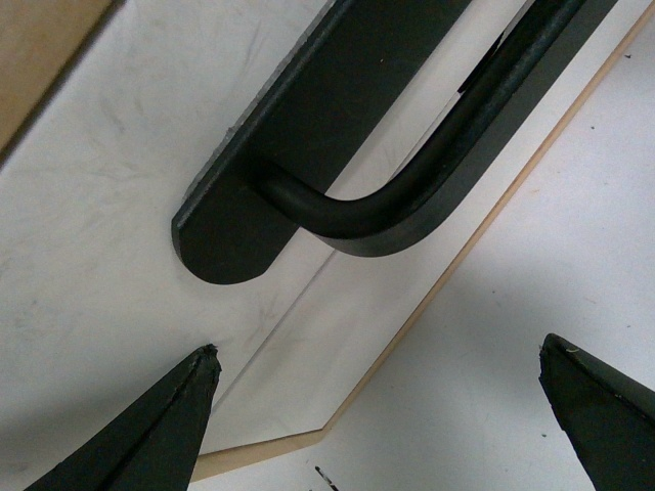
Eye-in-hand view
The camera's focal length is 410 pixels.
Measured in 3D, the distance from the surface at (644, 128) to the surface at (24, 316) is 266 millimetres.
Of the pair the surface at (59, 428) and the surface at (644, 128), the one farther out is the surface at (644, 128).
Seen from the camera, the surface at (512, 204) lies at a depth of 226 millimetres.
